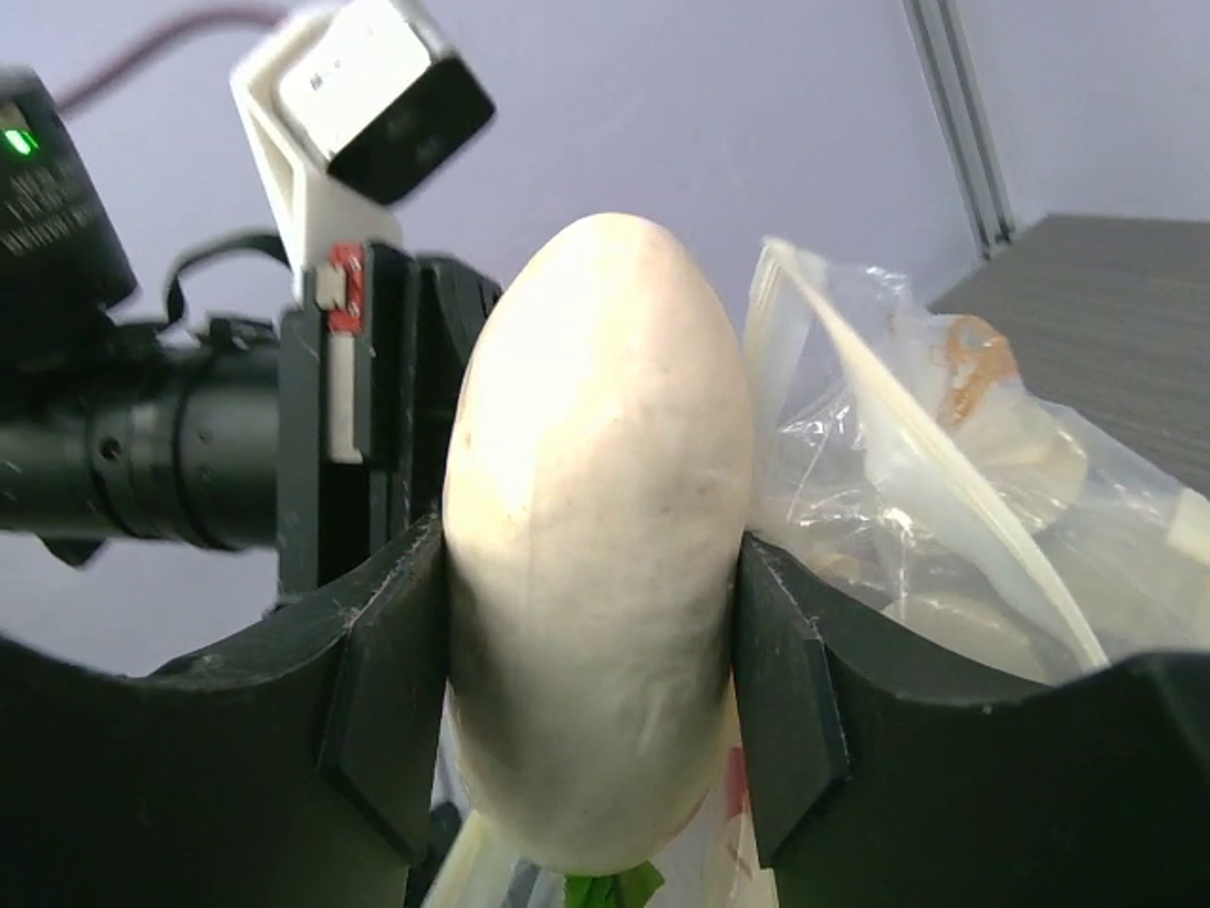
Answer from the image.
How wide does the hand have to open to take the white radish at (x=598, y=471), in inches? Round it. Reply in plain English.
The width of the white radish at (x=598, y=471) is 2 in.
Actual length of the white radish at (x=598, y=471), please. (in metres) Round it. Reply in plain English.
At full length, the white radish at (x=598, y=471) measures close to 0.12 m.
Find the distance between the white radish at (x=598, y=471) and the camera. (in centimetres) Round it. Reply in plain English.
In this image, the depth of the white radish at (x=598, y=471) is roughly 11 cm.
